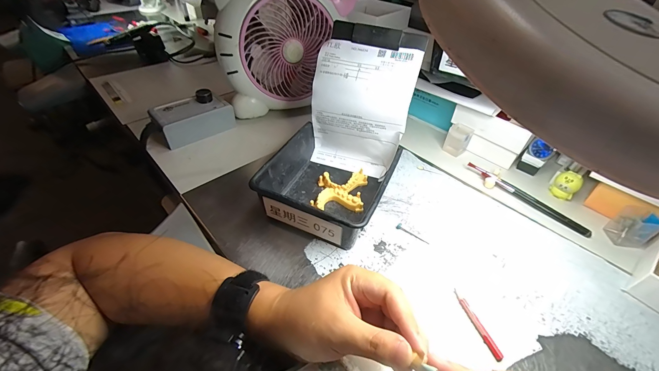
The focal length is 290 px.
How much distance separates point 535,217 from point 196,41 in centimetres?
104.6

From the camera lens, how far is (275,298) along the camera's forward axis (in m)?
0.260

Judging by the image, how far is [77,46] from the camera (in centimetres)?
77.9

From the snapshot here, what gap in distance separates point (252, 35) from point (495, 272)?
0.538 meters

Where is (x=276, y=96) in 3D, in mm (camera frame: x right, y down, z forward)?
(-109, -183, 599)

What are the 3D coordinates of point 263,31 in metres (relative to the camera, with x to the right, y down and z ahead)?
(-0.122, -0.284, 0.537)

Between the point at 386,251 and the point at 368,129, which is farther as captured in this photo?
the point at 368,129

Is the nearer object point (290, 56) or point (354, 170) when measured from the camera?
point (354, 170)

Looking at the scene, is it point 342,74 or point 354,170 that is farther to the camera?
point 354,170

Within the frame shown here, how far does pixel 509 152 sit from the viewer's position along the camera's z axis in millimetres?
517

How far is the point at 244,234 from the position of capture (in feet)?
1.289

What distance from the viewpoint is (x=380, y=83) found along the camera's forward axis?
416 millimetres

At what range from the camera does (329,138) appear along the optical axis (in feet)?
1.622

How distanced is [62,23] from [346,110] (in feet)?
2.869

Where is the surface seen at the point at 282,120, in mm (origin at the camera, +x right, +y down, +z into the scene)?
(-99, -137, 613)

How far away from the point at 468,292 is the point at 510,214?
173 millimetres

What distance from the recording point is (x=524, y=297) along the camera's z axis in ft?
1.131

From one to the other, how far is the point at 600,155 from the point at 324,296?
19.7 centimetres

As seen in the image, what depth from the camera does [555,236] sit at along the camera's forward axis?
41.9 centimetres

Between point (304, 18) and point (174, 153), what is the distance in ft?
1.136

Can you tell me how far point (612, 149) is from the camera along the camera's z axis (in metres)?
0.130

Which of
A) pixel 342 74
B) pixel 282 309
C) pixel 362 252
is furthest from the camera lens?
pixel 342 74

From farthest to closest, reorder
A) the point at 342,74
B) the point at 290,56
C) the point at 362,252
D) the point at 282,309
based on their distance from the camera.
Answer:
1. the point at 290,56
2. the point at 342,74
3. the point at 362,252
4. the point at 282,309
